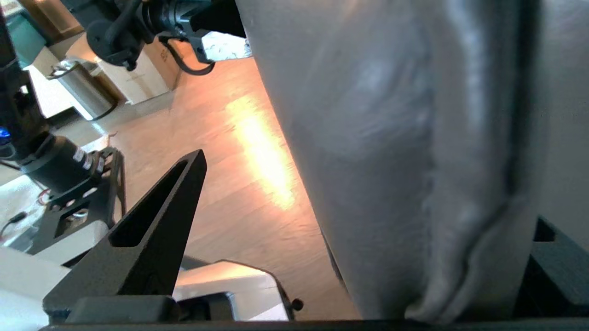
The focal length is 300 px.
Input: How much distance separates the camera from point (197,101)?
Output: 166.2 cm.
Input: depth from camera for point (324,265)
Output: 82.5 cm.
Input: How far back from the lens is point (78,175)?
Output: 53.9 cm.
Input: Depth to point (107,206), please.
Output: 49.5 cm.
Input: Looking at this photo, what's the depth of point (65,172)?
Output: 52.1 cm.
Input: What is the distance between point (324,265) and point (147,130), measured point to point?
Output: 128.8 cm.
